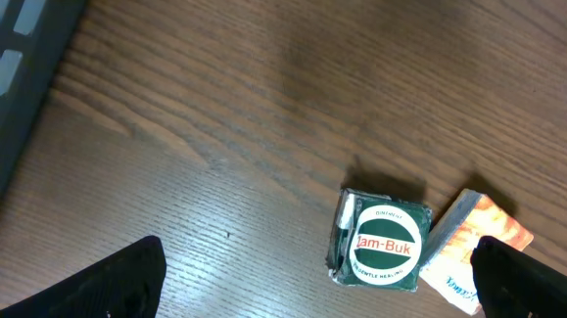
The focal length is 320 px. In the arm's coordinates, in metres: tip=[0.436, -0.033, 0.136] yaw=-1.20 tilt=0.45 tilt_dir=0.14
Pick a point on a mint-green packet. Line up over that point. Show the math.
Mint-green packet: pixel (382, 225)
Spot straight below the gripper: (293, 184)
Offset right in the image: about 0.060 m
Offset up in the image: about -0.024 m
Image right, in the arm's axes = (cos(yaw), sin(yaw)) = (cos(-1.20), sin(-1.20)) = (0.362, -0.932)
Image up, in the arm's axes = (-sin(yaw), cos(yaw)) = (0.932, 0.362)
Move = offset right * image right + offset up * image up = 0.060 * (0.362, -0.932) + (-0.024) * (0.932, 0.362) = (-0.001, -0.065) m
Target = tip + move = (0.436, -0.033) + (-0.001, -0.065) = (0.435, -0.098) m
Length of the move = sqrt((-0.001)^2 + (-0.065)^2) = 0.065 m
Lined up already (within 0.02 m)? 0.065 >= 0.02, so no
